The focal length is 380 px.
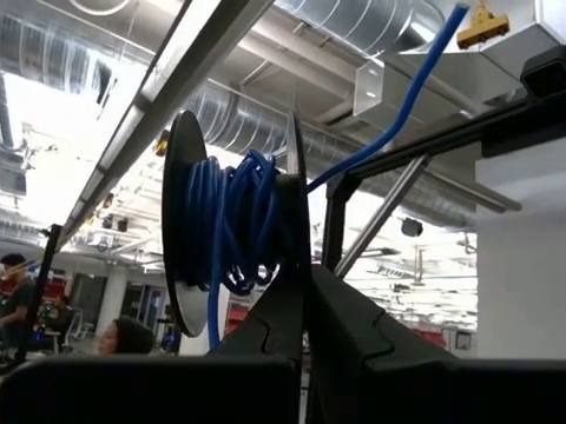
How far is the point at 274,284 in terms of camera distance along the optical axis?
3.50 inches

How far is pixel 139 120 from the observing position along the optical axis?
1.823m

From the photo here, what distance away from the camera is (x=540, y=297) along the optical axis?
308.3 centimetres

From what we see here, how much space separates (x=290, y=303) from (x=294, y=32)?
2296 mm

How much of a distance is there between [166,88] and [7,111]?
2.224 m

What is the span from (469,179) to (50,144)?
12.689 ft

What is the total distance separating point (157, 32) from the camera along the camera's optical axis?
2.112 meters

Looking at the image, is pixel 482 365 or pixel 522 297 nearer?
pixel 482 365

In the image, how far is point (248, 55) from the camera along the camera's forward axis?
2.443 meters

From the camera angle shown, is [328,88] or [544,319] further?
[544,319]

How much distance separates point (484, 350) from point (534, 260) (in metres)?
0.862

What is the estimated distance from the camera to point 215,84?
2.556 m

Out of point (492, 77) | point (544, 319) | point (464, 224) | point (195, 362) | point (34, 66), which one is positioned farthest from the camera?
point (464, 224)

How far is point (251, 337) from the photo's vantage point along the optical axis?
6.4cm

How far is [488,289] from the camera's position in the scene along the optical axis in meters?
3.407

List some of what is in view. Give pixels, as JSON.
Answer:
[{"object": "spool", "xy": [234, 224]}]

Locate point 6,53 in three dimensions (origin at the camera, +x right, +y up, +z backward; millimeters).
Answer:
(-1480, 849, -1959)

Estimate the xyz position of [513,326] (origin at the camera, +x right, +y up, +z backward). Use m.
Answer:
(1.883, -0.943, -3.179)
